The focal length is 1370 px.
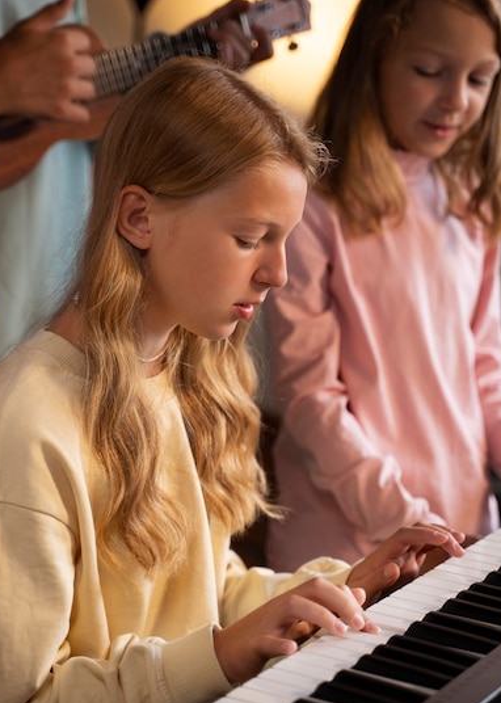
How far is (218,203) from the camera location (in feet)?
4.45

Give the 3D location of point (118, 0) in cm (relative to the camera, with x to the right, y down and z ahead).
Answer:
(-35, -93, 363)

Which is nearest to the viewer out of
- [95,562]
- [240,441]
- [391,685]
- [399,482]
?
[391,685]

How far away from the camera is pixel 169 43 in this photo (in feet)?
7.32

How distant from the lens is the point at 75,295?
4.72 ft

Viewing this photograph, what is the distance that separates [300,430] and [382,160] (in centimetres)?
42

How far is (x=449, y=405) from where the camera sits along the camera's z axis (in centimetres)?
210

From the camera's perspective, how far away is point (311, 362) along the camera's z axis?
2.05m

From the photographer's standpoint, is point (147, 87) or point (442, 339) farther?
point (442, 339)

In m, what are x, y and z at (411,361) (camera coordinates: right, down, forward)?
(0.24, 0.01, 2.09)

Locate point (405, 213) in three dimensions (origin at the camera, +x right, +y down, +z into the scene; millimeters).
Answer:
(240, -214, 2120)

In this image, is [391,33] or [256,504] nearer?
[256,504]

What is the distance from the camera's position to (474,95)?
2023 mm

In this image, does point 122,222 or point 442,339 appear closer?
point 122,222

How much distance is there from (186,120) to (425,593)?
52 cm

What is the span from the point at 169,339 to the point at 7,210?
852mm

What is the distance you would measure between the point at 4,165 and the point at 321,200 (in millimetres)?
531

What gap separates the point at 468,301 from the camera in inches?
85.5

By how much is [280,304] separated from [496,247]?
0.41 meters

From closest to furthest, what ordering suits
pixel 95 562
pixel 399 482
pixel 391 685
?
pixel 391 685
pixel 95 562
pixel 399 482

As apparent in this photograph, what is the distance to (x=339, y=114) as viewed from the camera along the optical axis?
2077mm

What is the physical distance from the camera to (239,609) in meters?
1.54

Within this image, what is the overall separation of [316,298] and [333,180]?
7.1 inches
